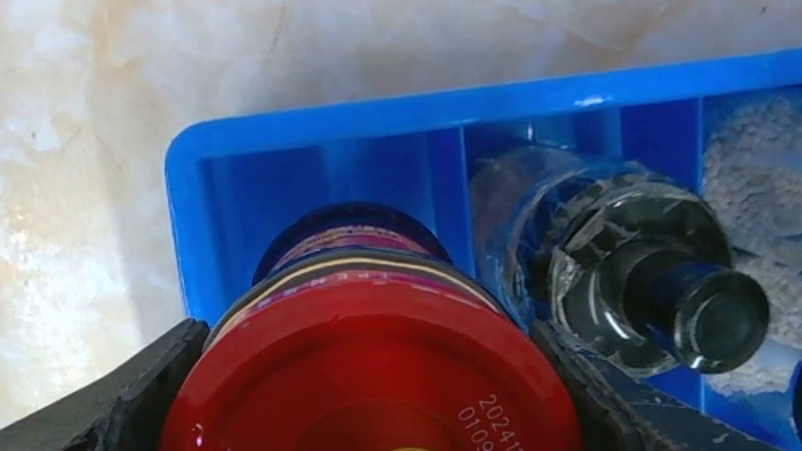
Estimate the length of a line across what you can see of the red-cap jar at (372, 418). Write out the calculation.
Actual span ≈ 6.1 cm
Edges: (168, 418), (575, 418)
Apparent span = 575 − 168 = 407 px
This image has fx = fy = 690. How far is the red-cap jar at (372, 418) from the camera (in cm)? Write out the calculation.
Distance from the camera = focal length × actual span / apparent span = 690 × 6.1 / 407 = 10.3 cm
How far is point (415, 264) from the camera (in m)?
0.121
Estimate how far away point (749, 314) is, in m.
0.154
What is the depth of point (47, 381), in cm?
29.2
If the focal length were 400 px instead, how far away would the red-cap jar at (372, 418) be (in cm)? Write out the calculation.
Distance from the camera = focal length × actual span / apparent span = 400 × 6.1 / 407 = 6.0 cm
